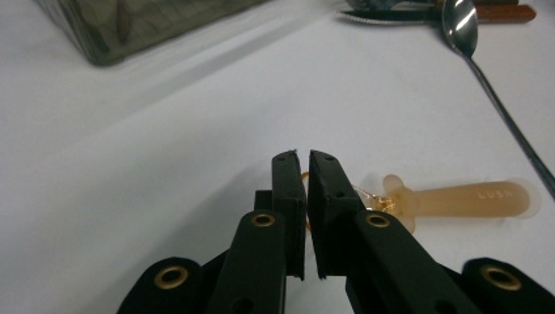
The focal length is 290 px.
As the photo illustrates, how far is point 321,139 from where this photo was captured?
0.152 meters

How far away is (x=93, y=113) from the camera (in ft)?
0.434

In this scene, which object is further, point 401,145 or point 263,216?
point 401,145

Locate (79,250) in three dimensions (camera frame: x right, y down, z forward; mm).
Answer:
(-74, 35, 104)

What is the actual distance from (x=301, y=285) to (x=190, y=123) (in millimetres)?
90

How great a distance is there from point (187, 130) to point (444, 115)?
158 mm

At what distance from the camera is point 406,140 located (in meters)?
0.165

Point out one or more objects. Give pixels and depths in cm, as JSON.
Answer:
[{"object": "tan handle", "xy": [458, 198], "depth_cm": 14.0}]

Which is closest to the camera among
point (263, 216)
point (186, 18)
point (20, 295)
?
point (263, 216)

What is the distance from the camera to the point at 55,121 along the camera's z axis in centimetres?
12.7

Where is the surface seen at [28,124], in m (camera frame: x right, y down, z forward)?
(-0.109, -0.014, 0.123)

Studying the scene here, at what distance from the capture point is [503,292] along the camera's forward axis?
0.051 metres

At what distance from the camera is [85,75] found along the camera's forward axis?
0.462ft

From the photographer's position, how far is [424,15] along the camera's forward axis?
0.225 meters

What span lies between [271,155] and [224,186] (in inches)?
1.12

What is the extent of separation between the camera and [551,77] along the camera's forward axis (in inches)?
9.05

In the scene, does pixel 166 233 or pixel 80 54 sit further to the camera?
pixel 80 54

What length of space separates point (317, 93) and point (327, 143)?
0.112ft
